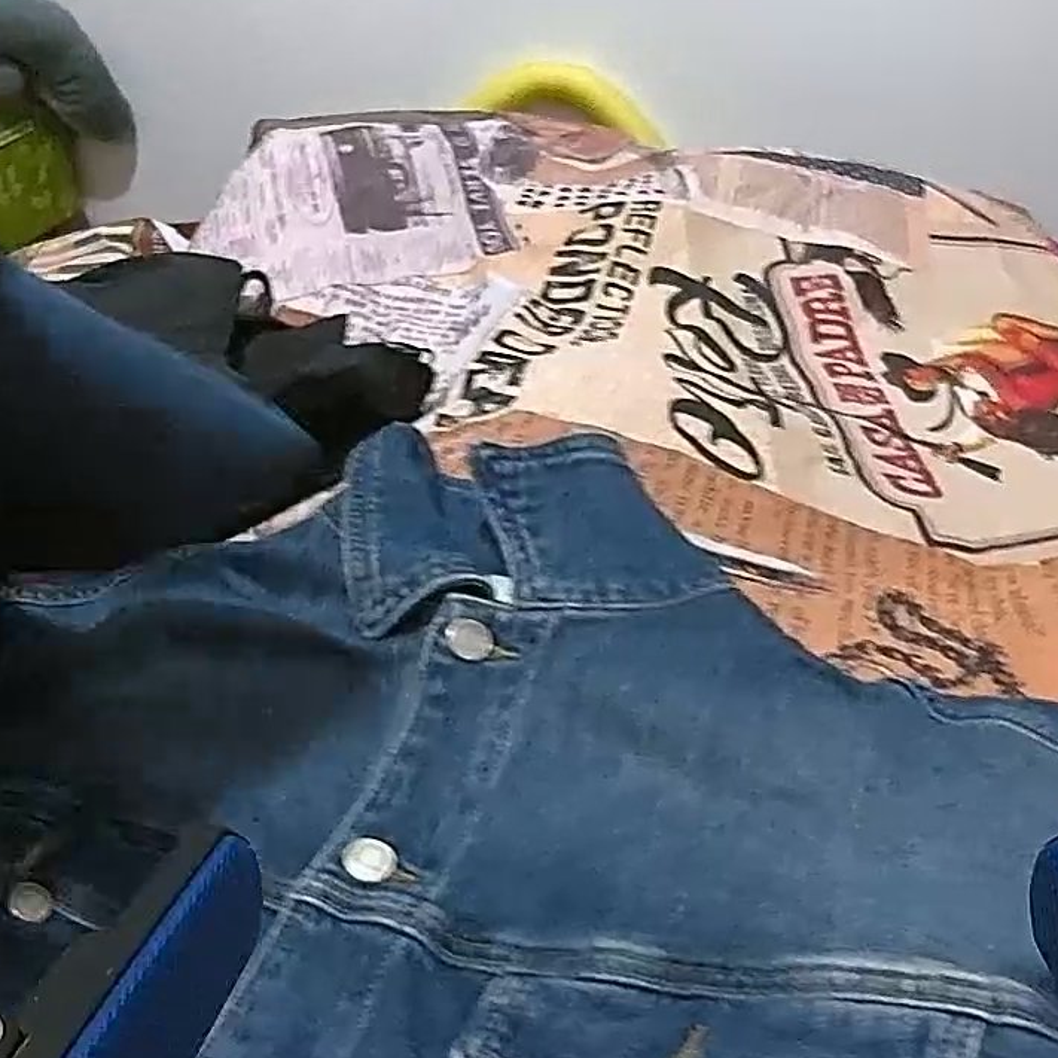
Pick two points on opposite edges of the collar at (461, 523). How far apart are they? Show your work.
Physical size ≈ 12.8 cm
Edge pixels: (342, 536), (651, 504)
Size in the image = sqrt((651 - 342)^2 + (536 - 504)^2) = 311 px
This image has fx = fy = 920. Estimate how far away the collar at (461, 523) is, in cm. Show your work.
Distance = focal length * physical size / size in the image = 920 * 12.8 / 311 = 37.9 cm
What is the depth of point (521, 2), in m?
1.270
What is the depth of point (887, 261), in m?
0.687
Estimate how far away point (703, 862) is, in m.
0.271
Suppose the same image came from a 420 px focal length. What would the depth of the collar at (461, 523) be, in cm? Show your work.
Distance = focal length * physical size / size in the image = 420 * 12.8 / 311 = 17.3 cm
